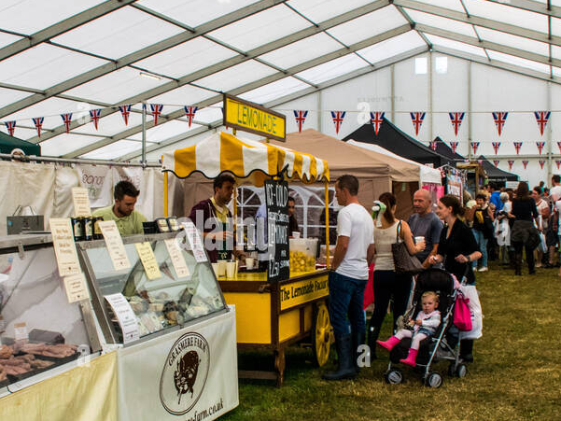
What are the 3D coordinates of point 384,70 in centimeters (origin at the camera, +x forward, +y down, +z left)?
(3191, -582, -429)

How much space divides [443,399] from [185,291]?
2.49 meters

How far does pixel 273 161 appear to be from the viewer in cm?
750

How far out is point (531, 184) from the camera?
102 feet

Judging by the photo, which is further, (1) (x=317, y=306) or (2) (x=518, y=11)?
(2) (x=518, y=11)

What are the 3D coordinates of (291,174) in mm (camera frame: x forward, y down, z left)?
(8192, -390, -112)

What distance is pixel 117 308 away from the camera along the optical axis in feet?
14.4

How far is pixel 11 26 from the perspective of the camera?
1526cm

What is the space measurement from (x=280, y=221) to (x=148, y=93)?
16.7 m

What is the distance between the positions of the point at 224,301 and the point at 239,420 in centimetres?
98

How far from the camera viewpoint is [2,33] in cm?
1530

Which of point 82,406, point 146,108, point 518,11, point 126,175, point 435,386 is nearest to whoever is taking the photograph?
point 82,406

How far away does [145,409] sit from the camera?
4425 millimetres

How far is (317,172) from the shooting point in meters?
9.11

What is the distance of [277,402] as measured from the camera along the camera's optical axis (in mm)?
6088

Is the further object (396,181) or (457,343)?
(396,181)

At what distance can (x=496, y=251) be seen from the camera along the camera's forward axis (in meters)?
21.3

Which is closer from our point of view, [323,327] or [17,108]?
[323,327]

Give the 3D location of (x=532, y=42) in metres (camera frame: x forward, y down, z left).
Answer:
(24.44, -5.24, -7.91)

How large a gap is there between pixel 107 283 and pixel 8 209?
19.1 feet

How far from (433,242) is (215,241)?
2304mm

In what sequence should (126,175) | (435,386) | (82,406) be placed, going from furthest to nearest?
(126,175) > (435,386) > (82,406)

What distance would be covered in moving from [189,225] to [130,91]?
17317mm
